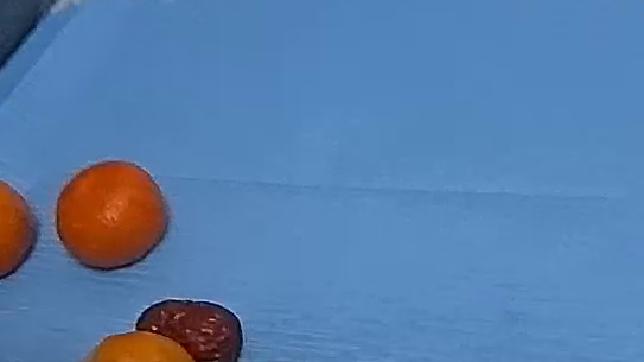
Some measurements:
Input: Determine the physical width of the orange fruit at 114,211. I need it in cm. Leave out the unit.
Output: 3.8
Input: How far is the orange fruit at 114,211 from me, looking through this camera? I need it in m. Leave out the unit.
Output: 0.291
